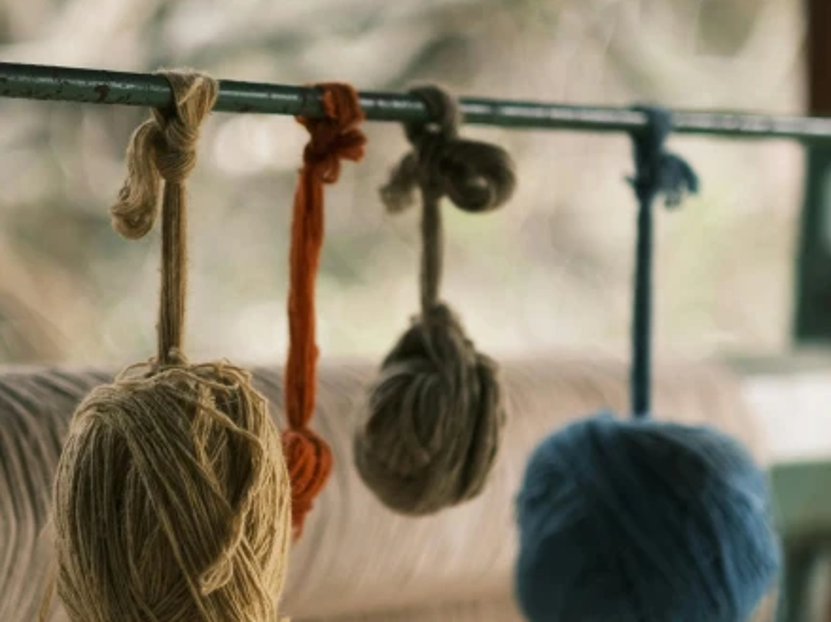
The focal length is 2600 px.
[INFO] the orange yarn strand at pixel 303,278 span: 16 centimetres.
[INFO] the blue yarn ball at pixel 644,537 distance from lens: 102 centimetres.
[INFO] measured distance the orange yarn strand at pixel 303,278 to the blue yarn ball at pixel 644,537: 19 centimetres.
